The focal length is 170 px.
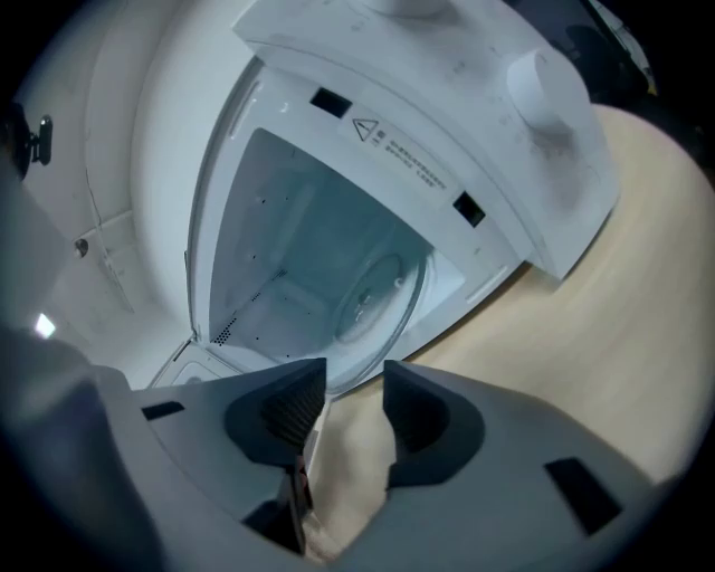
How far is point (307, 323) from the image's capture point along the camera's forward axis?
0.378m

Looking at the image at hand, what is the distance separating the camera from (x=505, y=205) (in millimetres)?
75

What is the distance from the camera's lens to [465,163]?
7.0cm

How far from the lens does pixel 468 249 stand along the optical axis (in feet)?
0.343

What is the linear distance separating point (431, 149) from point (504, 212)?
5.8cm

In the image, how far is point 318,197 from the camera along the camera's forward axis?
12.55 inches

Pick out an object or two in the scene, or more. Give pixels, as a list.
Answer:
- clear glass turntable plate [380, 296]

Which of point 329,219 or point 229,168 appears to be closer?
point 229,168

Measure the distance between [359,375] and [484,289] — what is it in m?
0.159

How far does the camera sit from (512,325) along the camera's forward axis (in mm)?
102

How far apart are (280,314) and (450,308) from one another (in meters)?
0.338

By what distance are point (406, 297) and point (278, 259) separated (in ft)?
1.037

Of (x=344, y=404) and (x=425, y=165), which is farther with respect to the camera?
(x=344, y=404)

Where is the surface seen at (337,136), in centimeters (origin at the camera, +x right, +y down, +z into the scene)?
(-1.2, -8.2, 7.7)

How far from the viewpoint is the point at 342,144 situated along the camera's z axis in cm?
8.0

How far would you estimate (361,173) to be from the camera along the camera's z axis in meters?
0.088

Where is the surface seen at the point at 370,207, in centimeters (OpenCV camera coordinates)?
(2.1, -15.3, 32.5)

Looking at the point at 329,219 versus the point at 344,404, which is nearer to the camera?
the point at 344,404
